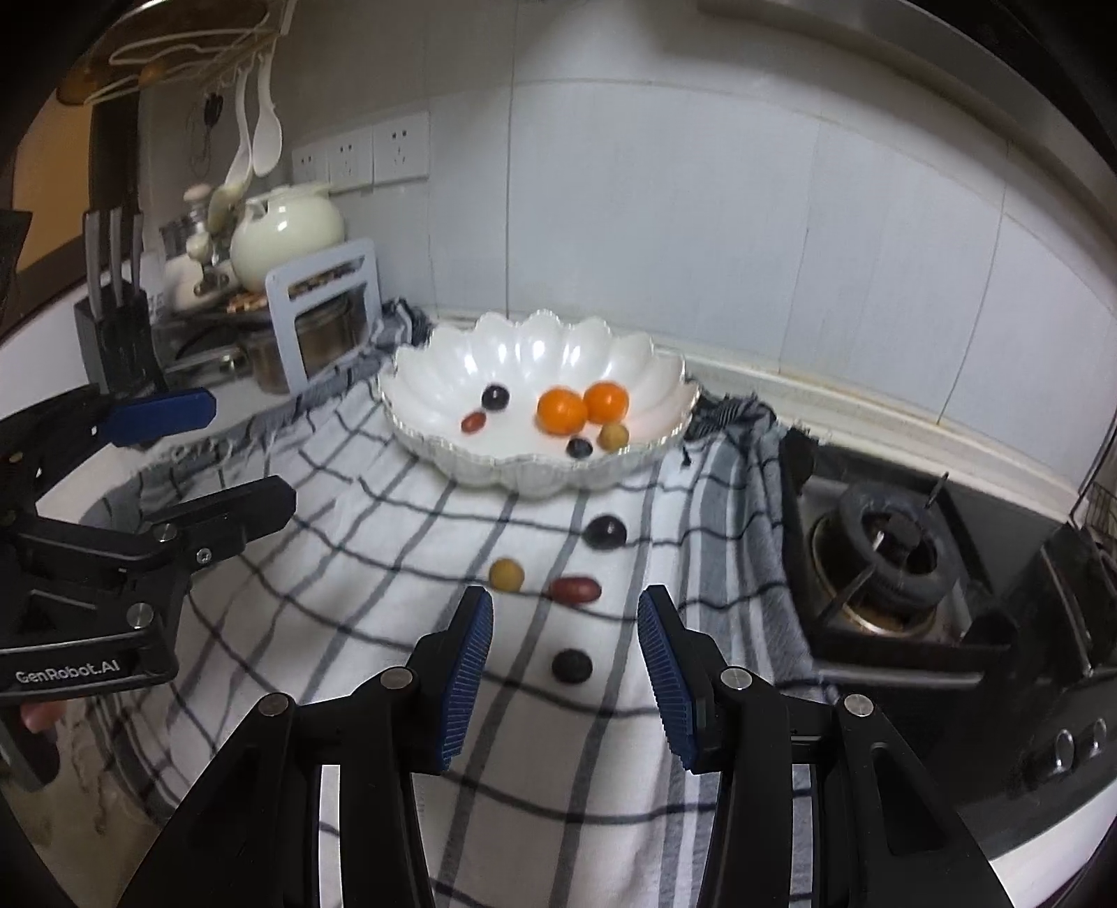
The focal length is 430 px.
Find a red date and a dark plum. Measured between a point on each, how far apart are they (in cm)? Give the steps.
Red date: at (574, 589), depth ≈ 26.2 cm
Dark plum: at (604, 533), depth ≈ 29.2 cm
Gap in the image plane ≈ 3.8 cm
Depth gap = 29.2 - 26.2 = 3.0 cm
Total distance = sqrt(gap in the image plane^2 + depth gap^2) = sqrt(3.8^2 + 3.0^2) = 4.8 cm
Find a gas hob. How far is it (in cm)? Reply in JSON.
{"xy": [887, 552], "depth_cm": 24.8}
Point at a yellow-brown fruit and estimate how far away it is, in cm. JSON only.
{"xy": [507, 575], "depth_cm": 26.4}
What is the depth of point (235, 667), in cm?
19.7
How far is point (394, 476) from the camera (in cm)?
35.3
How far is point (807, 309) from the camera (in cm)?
40.3
